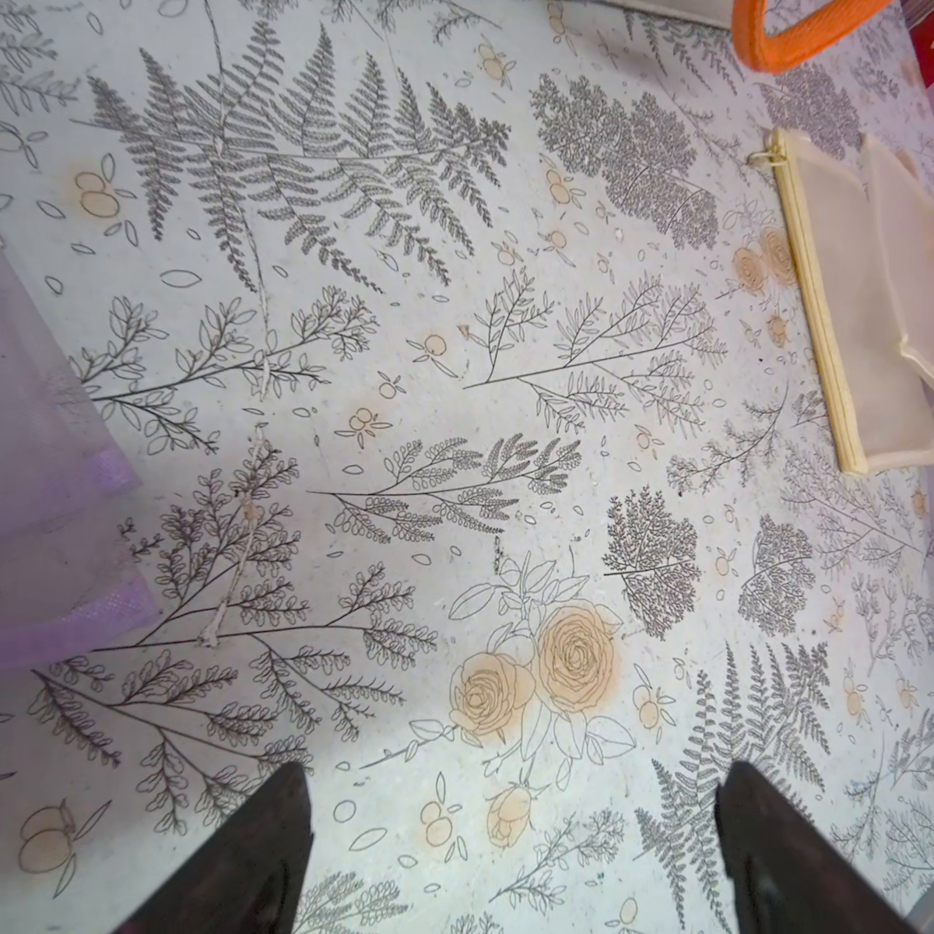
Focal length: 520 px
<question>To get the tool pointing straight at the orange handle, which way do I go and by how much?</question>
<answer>Move the gripper 110 mm to the right and 143 mm up.</answer>
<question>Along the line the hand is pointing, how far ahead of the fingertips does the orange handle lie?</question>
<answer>The orange handle is 225 mm ahead.</answer>
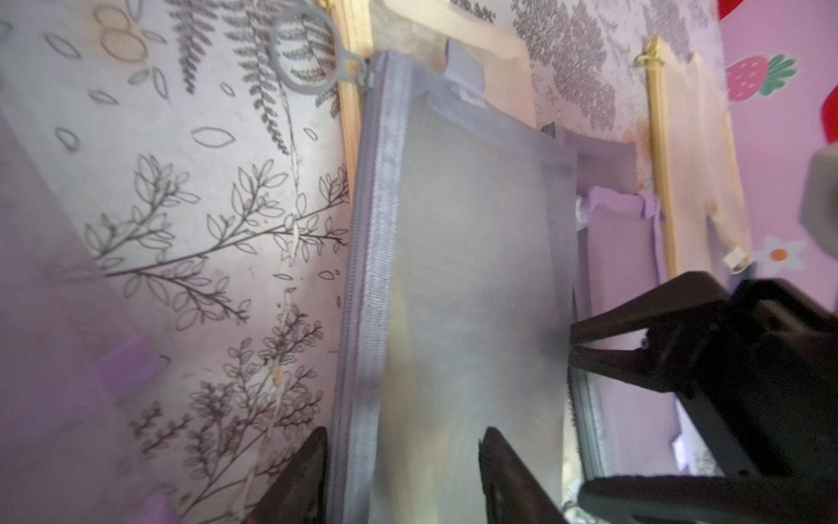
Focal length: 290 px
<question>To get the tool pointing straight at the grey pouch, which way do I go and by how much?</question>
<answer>Move the gripper 21 mm to the right and 15 mm up.</answer>
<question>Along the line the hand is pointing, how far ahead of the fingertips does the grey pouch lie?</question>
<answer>The grey pouch is 42 mm ahead.</answer>
